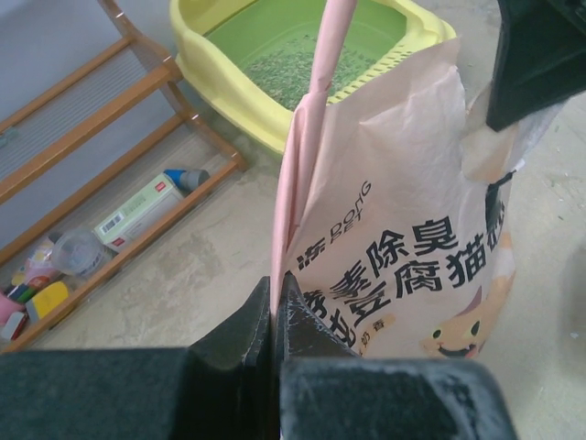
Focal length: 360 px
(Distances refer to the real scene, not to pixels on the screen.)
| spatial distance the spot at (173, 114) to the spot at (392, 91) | 0.547 meters. |
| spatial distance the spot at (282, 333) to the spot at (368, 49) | 0.576 meters. |
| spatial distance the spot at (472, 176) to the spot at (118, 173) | 0.543 meters. |
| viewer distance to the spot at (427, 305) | 0.210 meters. |
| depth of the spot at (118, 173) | 0.565 meters. |
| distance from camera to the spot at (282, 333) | 0.087 meters. |
